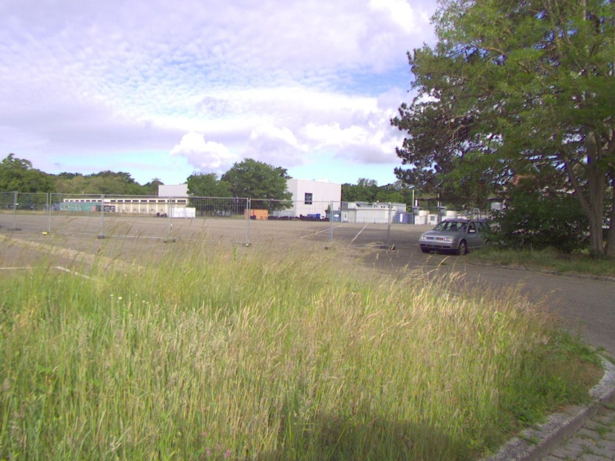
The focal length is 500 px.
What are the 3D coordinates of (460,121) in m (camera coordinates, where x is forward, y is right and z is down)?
(26.11, 7.54, -5.25)

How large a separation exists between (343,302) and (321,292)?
78 cm

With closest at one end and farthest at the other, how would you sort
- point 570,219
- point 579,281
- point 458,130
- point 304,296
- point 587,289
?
point 304,296, point 587,289, point 579,281, point 570,219, point 458,130

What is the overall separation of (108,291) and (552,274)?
13360 millimetres

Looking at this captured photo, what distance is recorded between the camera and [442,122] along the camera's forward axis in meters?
27.5

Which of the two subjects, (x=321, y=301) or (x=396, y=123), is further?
(x=396, y=123)

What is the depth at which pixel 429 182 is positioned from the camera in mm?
25076

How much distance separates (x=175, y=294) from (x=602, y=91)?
45.7 ft

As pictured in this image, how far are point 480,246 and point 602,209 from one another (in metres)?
4.45

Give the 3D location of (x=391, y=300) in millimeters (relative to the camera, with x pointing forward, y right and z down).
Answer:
(6154, 979, 802)

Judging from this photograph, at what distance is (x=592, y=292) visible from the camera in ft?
37.2

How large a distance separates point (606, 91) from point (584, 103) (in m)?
3.52

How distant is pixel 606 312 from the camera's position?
9055 mm

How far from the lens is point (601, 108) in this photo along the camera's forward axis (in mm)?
14754

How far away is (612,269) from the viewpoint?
1529cm

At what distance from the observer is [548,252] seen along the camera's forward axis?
18.0 metres

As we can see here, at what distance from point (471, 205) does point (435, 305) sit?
2009 cm

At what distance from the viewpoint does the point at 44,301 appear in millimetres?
4602

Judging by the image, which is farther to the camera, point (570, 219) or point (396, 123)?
point (396, 123)

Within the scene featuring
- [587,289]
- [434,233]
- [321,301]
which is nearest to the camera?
[321,301]

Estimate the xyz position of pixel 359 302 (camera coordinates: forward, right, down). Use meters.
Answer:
(6.43, 0.63, 0.87)

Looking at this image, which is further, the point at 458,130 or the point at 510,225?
the point at 458,130

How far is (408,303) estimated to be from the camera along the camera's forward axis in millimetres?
6559
